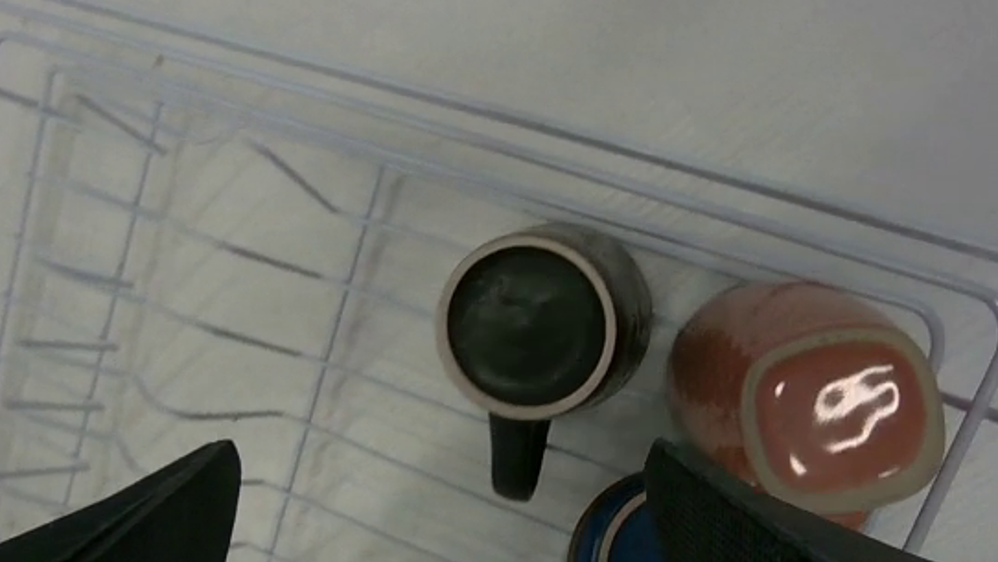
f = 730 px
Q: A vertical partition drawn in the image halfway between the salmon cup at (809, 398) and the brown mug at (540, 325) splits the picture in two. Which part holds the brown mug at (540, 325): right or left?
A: Left.
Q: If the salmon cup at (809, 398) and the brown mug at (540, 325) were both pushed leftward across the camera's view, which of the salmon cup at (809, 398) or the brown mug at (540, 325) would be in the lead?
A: The brown mug.
